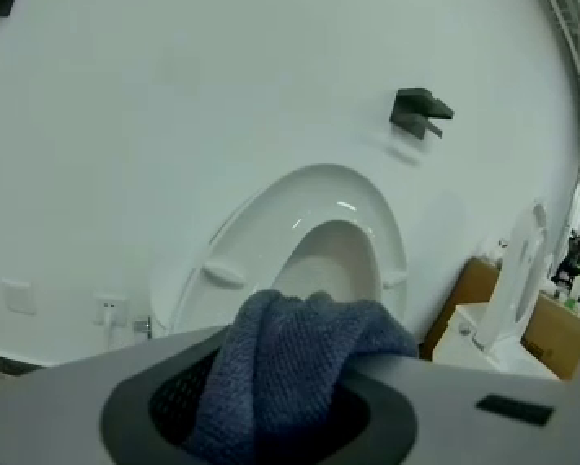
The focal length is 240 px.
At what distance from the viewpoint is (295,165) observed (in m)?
0.57

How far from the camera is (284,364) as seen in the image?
7.2 cm

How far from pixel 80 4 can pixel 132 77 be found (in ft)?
0.64

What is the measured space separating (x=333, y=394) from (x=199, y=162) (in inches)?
19.23

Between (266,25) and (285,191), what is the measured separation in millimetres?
425

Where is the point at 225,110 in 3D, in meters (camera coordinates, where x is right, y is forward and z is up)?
(-0.127, 0.453, 0.251)

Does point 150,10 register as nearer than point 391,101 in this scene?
Yes

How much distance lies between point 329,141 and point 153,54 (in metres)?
0.44

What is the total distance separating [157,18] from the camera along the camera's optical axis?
321mm

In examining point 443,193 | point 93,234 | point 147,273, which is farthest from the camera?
point 443,193

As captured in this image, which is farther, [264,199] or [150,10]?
[150,10]

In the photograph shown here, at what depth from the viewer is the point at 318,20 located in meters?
0.45

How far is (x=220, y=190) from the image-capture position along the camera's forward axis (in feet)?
1.69

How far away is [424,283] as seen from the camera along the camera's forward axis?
1.05m

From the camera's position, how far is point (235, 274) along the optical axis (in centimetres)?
23.5

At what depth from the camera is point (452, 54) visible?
66.5cm

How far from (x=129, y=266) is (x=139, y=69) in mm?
423

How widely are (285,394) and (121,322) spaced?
64.1 cm

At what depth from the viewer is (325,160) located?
60.0 cm

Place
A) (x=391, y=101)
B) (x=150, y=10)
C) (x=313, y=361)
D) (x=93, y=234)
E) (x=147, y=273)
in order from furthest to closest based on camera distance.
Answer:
(x=391, y=101) > (x=147, y=273) > (x=93, y=234) > (x=150, y=10) > (x=313, y=361)

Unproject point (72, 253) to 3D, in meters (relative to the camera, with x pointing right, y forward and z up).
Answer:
(-0.471, 0.416, -0.058)

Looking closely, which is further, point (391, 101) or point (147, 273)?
point (391, 101)

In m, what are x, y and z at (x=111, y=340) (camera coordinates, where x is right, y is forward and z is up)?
(-0.458, 0.526, -0.299)
